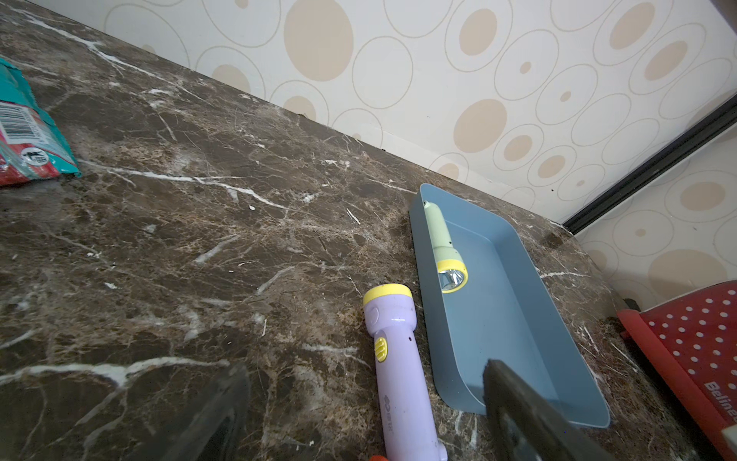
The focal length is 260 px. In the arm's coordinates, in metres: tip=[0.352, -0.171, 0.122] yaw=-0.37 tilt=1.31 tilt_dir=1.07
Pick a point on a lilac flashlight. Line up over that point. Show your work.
Lilac flashlight: pixel (410, 436)
Spot straight below the gripper: (286, 438)
Offset right in the picture ≈ 0.074 m
Offset up in the picture ≈ 0.001 m
Picture right, in the arm's axes = (cos(yaw), sin(yaw)) = (cos(-0.37), sin(-0.37)) = (0.932, -0.362)
Picture up, in the arm's axes = (-sin(yaw), cos(yaw)) = (0.362, 0.932)
Move = offset right × picture right + offset up × picture up = 0.074 × (0.932, -0.362) + 0.001 × (0.362, 0.932) = (0.069, -0.026) m
Goal = tip + move = (0.352, -0.171) + (0.069, -0.026) = (0.421, -0.197) m
Length of the move = √(0.069² + (-0.026)²) = 0.074 m
Lined up to begin with (within 0.02 m)? 0.074 ≥ 0.02, so no
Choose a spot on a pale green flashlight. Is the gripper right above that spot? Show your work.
Pale green flashlight: pixel (451, 267)
Spot straight below the gripper: (286, 438)
Offset right in the picture ≈ 0.137 m
Offset up in the picture ≈ 0.143 m
Picture right, in the arm's axes = (cos(yaw), sin(yaw)) = (cos(-0.37), sin(-0.37)) = (0.932, -0.362)
Picture up, in the arm's axes = (-sin(yaw), cos(yaw)) = (0.362, 0.932)
Move = offset right × picture right + offset up × picture up = 0.137 × (0.932, -0.362) + 0.143 × (0.362, 0.932) = (0.179, 0.084) m
Goal = tip + move = (0.352, -0.171) + (0.179, 0.084) = (0.531, -0.087) m
Length of the move = √(0.179² + 0.084²) = 0.198 m
Lined up (within 0.02 m)? 0.198 ≥ 0.02, so no
